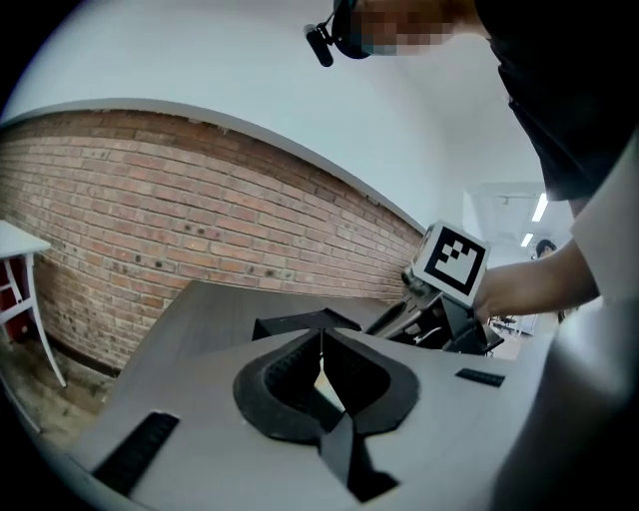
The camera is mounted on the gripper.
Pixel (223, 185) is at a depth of 54.9 centimetres.
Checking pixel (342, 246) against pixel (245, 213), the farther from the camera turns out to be pixel (342, 246).
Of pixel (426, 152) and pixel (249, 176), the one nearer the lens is pixel (249, 176).
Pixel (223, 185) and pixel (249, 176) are 12.1 centimetres apart.
